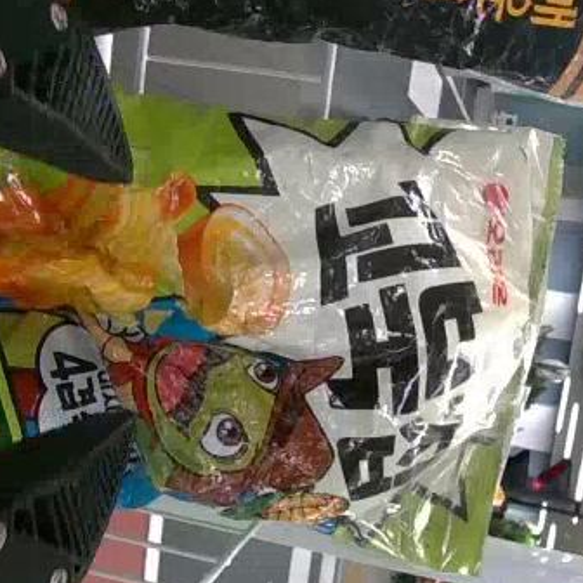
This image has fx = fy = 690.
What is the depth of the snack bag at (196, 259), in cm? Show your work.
Physical span ≈ 12.3 cm
Edges: (176, 492), (210, 109)
Span in pixels = √((210 − 176)² + (492 − 109)²) = 385 px
Distance = focal length × physical span / span in pixels = 690 × 12.3 / 385 = 22.0 cm
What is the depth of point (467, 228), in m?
0.23
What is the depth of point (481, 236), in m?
0.24
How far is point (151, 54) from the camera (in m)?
0.26
